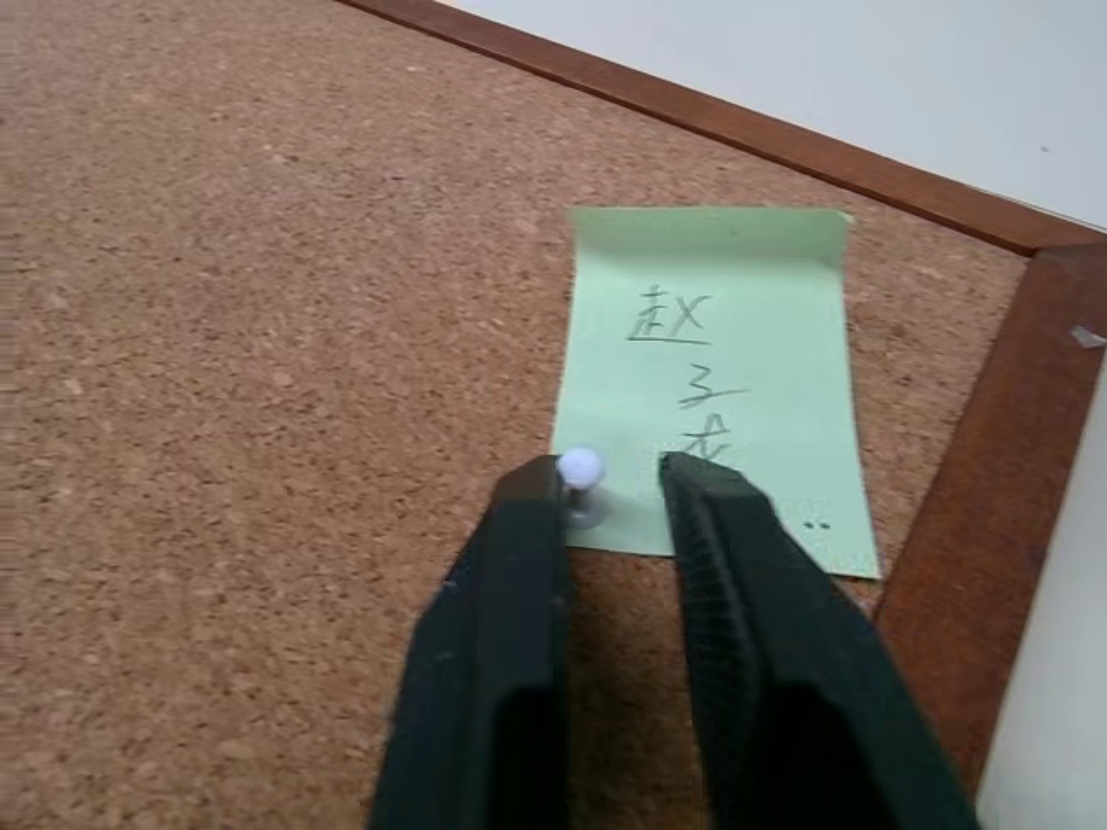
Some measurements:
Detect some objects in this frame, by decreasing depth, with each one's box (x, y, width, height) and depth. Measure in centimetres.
brown cork board: [3, 0, 1023, 828], 13.4 cm
green sticky note: [552, 208, 327, 370], 13.0 cm
white push pin: [557, 446, 48, 83], 9.4 cm

